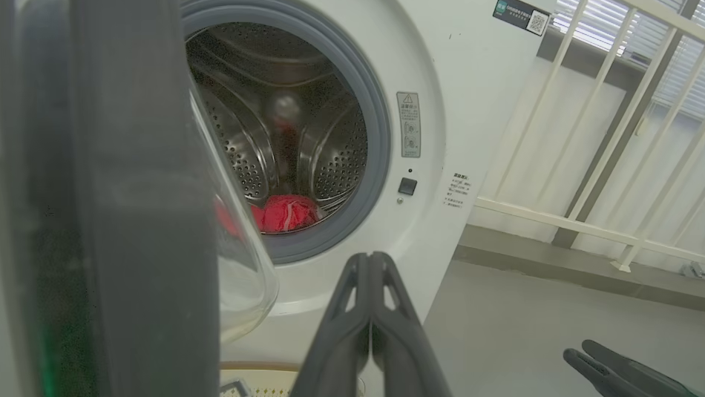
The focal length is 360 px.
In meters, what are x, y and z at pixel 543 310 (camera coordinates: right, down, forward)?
(0.682, 0.399, 1.220)

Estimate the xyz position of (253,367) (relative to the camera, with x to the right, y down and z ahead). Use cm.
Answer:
(-15.4, 26.5, 55.0)

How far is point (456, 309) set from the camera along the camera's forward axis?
1110 mm

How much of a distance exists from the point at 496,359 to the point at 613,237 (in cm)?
104.9

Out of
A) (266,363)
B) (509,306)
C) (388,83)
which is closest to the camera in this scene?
(388,83)

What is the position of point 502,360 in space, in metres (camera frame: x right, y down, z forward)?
(0.408, 0.441, 0.927)

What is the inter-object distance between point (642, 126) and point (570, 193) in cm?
37.6

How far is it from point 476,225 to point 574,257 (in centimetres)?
47.2

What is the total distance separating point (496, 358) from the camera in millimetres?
928

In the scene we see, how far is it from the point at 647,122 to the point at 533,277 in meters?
0.781

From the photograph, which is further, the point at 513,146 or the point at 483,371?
the point at 513,146

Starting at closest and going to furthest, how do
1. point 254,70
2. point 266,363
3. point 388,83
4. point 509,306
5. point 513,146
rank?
1. point 388,83
2. point 266,363
3. point 254,70
4. point 509,306
5. point 513,146

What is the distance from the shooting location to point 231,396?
0.548 metres

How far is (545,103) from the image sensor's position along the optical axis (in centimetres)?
140.1

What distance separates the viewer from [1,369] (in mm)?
590

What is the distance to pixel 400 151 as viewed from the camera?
1.558 feet

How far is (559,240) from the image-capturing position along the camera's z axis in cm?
171.1

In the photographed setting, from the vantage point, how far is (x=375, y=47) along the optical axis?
16.87 inches

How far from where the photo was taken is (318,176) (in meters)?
0.824

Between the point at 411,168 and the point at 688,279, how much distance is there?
77.55 inches

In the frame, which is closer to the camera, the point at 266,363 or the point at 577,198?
the point at 266,363

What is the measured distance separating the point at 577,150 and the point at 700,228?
2.523ft

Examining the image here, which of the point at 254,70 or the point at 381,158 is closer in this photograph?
the point at 381,158
